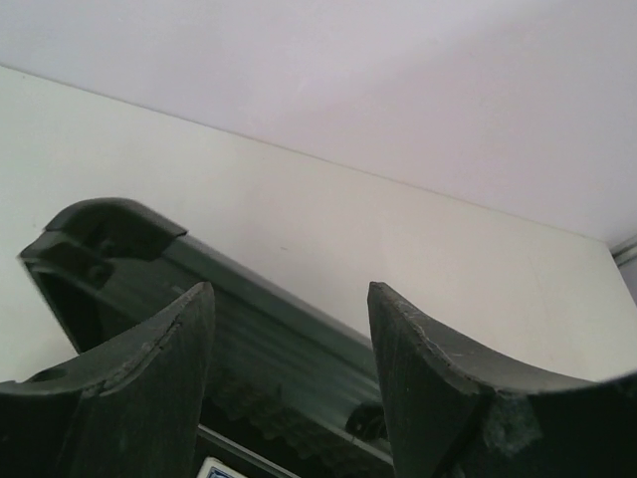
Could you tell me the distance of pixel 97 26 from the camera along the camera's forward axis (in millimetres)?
473

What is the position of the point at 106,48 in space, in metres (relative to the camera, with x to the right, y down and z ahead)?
(-0.254, -0.227, 0.494)

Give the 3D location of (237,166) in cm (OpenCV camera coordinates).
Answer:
(-11.1, -9.8, 57.9)

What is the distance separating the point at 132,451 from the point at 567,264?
835mm

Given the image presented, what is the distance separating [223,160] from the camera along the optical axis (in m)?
0.575

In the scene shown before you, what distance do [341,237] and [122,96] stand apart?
0.346 metres

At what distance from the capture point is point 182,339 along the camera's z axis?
10.1cm

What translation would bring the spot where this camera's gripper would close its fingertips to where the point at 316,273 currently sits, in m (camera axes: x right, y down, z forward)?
(0.006, 0.025, 0.387)

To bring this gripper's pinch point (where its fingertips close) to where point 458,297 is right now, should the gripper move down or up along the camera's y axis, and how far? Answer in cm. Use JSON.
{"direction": "down", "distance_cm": 6.4}

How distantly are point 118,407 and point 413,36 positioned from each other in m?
0.525

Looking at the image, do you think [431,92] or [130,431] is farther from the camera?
[431,92]

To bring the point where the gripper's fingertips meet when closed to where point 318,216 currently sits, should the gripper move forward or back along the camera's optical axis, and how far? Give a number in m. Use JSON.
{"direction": "forward", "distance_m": 0.440}

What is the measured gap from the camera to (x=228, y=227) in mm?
519

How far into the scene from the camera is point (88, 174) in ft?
1.575

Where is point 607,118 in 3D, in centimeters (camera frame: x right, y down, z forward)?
(39.6, -16.6, 60.6)

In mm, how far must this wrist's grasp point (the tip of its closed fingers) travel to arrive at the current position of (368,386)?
103

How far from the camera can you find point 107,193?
47.7 centimetres

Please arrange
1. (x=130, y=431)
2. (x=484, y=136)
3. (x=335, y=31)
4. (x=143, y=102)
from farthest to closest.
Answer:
(x=484, y=136) → (x=143, y=102) → (x=335, y=31) → (x=130, y=431)

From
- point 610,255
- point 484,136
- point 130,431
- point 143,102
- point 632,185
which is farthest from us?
point 610,255

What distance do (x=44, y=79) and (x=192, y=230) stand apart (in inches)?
11.08

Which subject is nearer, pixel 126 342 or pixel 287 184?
pixel 126 342

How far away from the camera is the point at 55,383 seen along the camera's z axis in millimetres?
62

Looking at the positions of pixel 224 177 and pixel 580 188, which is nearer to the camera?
pixel 224 177

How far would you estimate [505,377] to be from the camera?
0.069m

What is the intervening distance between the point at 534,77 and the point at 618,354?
45.1 cm

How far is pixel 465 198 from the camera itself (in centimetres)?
73.8
